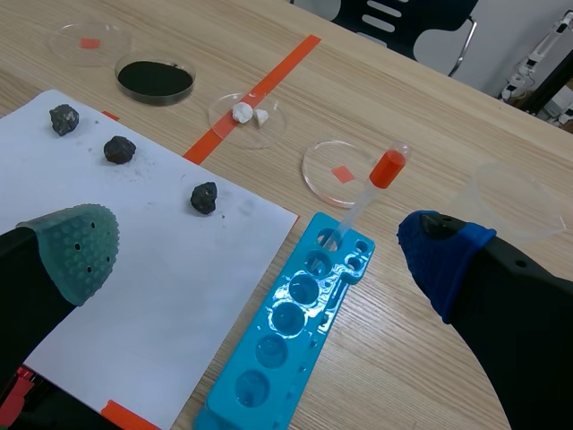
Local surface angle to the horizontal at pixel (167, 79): 2°
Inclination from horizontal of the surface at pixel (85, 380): 0°
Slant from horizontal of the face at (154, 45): 0°
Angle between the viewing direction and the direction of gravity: 35°
